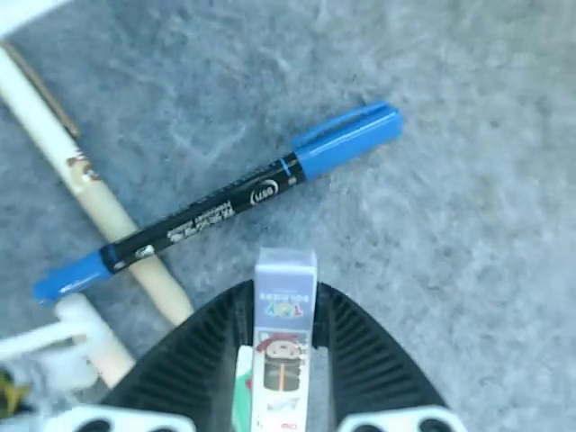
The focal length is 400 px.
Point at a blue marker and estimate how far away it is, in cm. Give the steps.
Position in the image: (226, 202)
Edge pixels: (33, 290), (398, 110)
Size in the image = √((398 − 33)² + (290 − 110)²) = 407 px
True size ≈ 15.0 cm
Depth = focal length × true size ÷ size in the image = 400 × 15.0 ÷ 407 = 14.7 cm
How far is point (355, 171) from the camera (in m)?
0.158
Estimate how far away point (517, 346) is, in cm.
16.6
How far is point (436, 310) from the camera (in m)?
0.164
